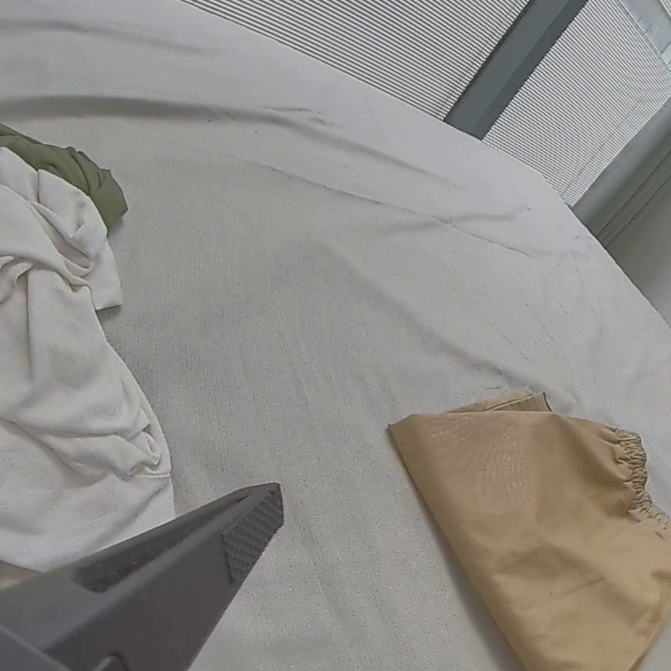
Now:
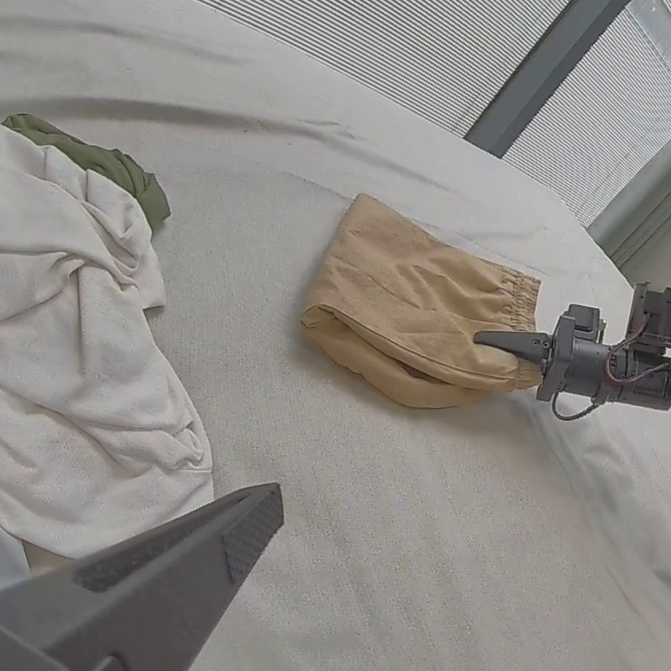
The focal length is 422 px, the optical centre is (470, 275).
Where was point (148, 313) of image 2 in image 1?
[103, 314]
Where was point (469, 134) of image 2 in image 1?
[448, 117]
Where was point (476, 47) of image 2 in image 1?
[452, 27]
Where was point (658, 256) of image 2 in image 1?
[644, 232]
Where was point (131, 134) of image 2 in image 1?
[90, 130]
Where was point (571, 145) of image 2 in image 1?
[553, 124]
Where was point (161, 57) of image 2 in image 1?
[124, 51]
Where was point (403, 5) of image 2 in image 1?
out of view
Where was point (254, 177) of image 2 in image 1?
[218, 168]
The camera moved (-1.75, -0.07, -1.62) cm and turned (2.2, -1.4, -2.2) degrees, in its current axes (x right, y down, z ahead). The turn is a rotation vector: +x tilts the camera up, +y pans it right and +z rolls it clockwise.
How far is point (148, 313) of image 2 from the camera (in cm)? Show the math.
Same point in image 1: (103, 314)
Lens distortion: too large to triangulate
Depth ≈ 25.0 cm
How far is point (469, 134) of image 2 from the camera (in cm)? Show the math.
Same point in image 1: (448, 117)
Lens distortion: too large to triangulate
Depth ≈ 150.8 cm
